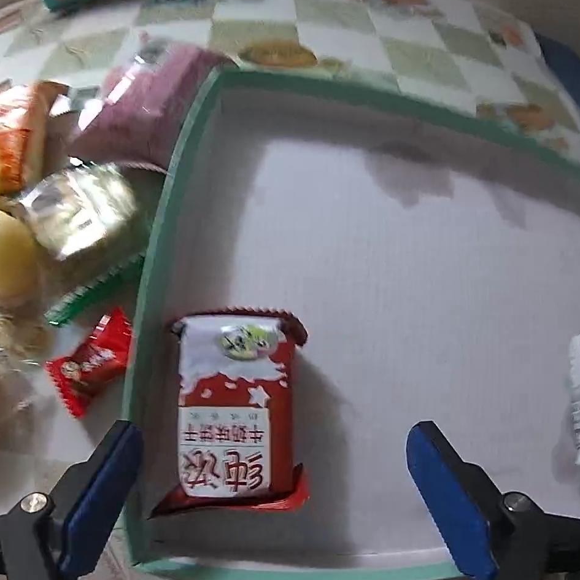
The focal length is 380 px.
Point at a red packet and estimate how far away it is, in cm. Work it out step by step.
Position in the image: (234, 355)
Edge pixels: (228, 310), (230, 507)
Size in pixels = √((230 − 228)² + (507 − 310)²) = 197 px
Physical size ≈ 7.0 cm
Depth = focal length × physical size / size in pixels = 380 × 7.0 / 197 = 13.5 cm
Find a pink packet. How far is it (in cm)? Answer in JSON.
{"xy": [149, 97], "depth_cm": 14.9}
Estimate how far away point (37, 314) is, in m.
0.16
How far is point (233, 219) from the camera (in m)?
0.17
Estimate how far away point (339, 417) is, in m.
0.15
